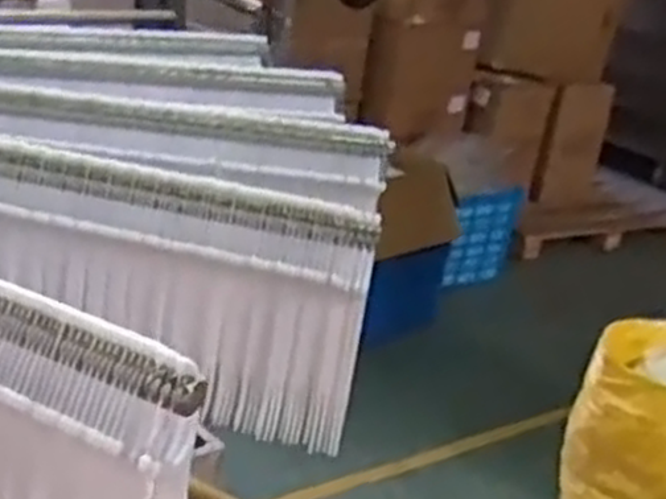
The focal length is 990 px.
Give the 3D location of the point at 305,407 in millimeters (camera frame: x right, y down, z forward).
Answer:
(-8, 48, 300)

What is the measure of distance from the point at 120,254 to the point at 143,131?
88 mm

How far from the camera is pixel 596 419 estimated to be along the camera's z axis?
1.396m

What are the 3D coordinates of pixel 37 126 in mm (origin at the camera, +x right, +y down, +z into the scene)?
(-113, -47, 372)

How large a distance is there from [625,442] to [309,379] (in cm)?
115.2

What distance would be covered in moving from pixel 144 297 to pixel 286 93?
19.8 cm

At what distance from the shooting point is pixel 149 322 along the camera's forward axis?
30.2 centimetres

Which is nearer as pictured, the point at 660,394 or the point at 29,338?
the point at 29,338

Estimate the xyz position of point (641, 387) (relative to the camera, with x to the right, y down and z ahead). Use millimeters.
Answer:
(398, 182, 1340)

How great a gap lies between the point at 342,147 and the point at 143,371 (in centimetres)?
20.8

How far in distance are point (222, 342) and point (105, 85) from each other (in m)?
0.191

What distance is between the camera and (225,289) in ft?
0.969

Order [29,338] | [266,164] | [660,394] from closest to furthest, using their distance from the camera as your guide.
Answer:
[29,338], [266,164], [660,394]

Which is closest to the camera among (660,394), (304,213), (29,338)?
(29,338)

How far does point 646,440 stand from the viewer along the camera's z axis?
1332 millimetres

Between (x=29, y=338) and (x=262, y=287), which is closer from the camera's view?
(x=29, y=338)

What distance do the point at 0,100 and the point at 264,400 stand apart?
0.537 feet

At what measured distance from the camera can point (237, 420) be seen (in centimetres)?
30.5

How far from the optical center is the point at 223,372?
0.303m

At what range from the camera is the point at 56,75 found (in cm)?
43.9

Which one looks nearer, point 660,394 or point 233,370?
point 233,370

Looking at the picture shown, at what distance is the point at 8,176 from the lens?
0.975 ft

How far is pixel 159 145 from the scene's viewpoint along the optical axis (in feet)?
1.229
